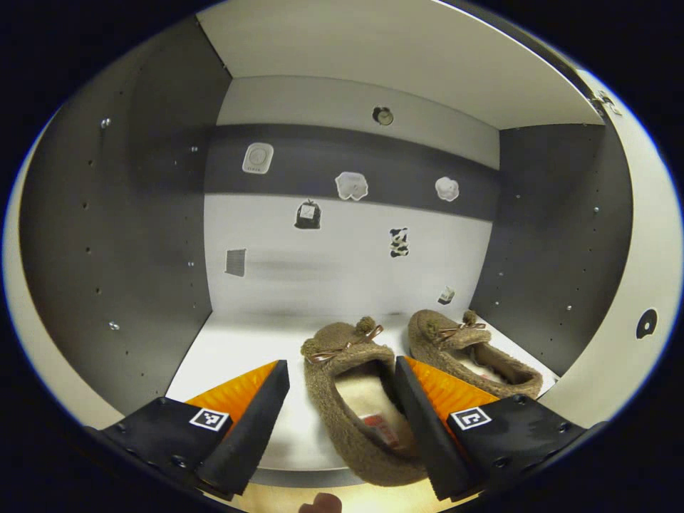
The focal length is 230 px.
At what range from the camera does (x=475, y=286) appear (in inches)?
16.17

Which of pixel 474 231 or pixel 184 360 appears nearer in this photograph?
pixel 184 360

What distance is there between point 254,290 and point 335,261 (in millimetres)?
140

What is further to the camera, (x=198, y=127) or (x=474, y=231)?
(x=474, y=231)

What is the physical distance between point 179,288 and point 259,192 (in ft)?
0.608

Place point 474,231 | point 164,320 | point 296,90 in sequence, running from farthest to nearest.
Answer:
point 474,231
point 296,90
point 164,320

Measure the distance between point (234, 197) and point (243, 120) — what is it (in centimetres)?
13.9

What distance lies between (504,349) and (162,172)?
0.546 metres

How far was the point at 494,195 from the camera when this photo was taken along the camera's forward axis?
0.353 meters

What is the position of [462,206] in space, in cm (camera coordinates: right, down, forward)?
(20.8, -10.0, 35.0)

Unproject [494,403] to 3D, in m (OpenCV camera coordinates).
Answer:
(0.068, 0.074, 0.064)

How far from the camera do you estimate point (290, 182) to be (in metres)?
0.302

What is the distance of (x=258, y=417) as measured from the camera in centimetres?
7.7

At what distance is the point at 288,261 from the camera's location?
33.8 centimetres

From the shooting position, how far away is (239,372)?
21.7 cm

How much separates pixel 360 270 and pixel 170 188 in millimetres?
301

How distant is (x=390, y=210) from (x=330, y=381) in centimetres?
27.5

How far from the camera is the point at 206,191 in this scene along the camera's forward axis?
28.5 cm

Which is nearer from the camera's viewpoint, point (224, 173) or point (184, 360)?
point (184, 360)

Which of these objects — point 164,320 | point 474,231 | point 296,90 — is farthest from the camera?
point 474,231

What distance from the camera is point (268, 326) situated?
1.069 ft

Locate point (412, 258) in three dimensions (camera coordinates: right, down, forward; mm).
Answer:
(118, 4, 367)

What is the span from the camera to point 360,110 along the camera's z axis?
287 millimetres
